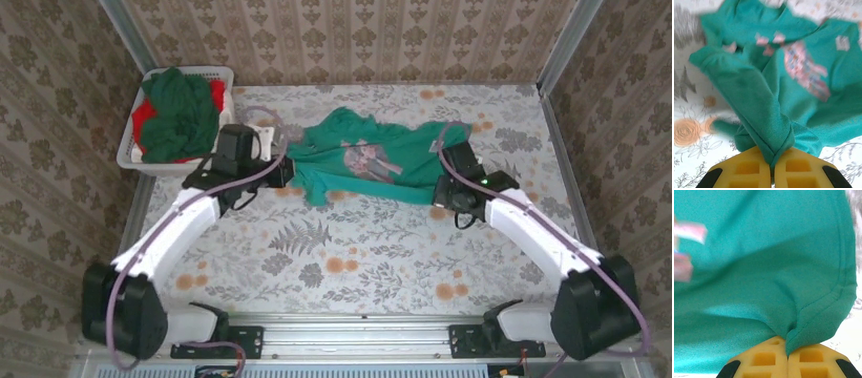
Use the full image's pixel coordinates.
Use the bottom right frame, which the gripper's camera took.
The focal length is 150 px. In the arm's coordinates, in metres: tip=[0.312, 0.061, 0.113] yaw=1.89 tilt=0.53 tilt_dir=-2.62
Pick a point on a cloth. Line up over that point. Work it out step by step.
Cloth: at (757, 267)
Going straight down, the gripper lands at: (795, 318)
Offset right in the image ~ -0.050 m
Offset up in the image ~ 0.065 m
Image right, in the arm's axes = (cos(yaw), sin(yaw)) = (cos(1.89), sin(1.89)) = (-0.314, 0.949)
Image up, in the arm's axes = (-sin(yaw), cos(yaw)) = (-0.949, -0.314)
Move = offset right * image right + offset up * image up = -0.050 * (-0.314, 0.949) + 0.065 * (-0.949, -0.314) = (-0.046, -0.068) m
Target = tip + move = (0.312, 0.061) + (-0.046, -0.068) = (0.266, -0.007) m
Distance to move = sqrt((-0.046)**2 + (-0.068)**2) = 0.082 m
Lined up before the move (within 0.02 m)? 0.082 >= 0.02, so no
